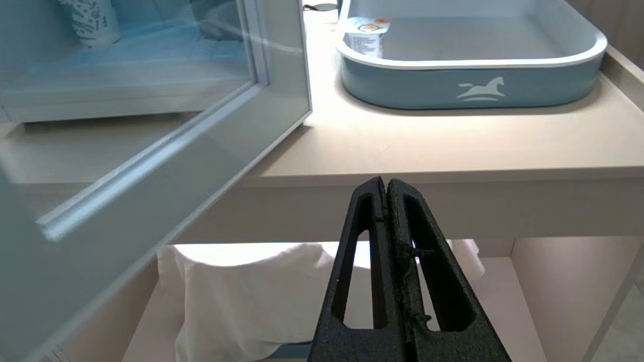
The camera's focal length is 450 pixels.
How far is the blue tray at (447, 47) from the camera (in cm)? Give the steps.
Actual span: about 32.6 cm
Endpoints: (338, 51), (607, 43)
Span in pixels = sqrt((607 - 338)^2 + (51 - 43)^2) = 269 px
Depth = focal length * actual span / span in pixels = 450 * 32.6 / 269 = 54.5 cm
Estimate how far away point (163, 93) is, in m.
0.530
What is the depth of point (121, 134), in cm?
53.3
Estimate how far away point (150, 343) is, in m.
0.893
